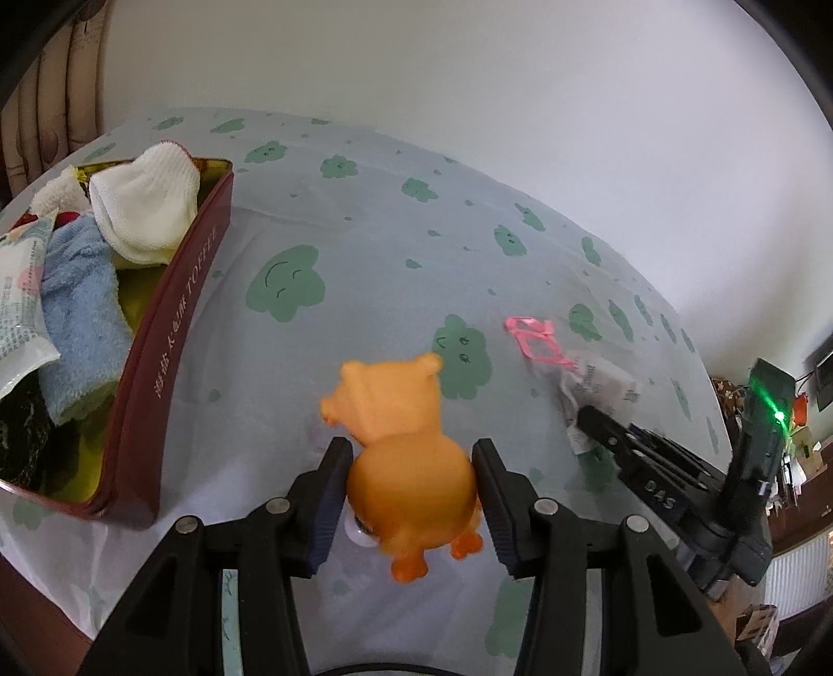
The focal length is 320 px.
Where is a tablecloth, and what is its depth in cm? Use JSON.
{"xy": [365, 234], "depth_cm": 25.3}
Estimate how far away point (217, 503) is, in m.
0.109
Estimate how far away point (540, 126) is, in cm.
36.3
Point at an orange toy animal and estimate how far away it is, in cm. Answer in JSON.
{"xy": [404, 458], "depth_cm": 10.0}
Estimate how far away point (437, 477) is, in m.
0.097
